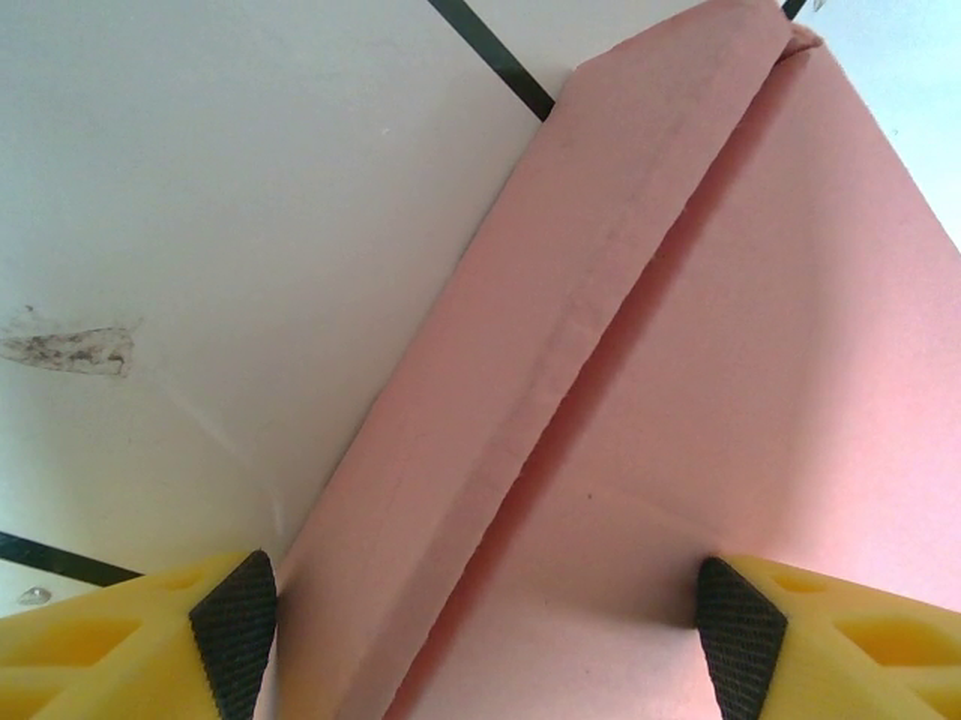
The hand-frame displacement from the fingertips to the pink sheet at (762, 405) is 3.8 cm right, 3.1 cm up and 0.2 cm forward.
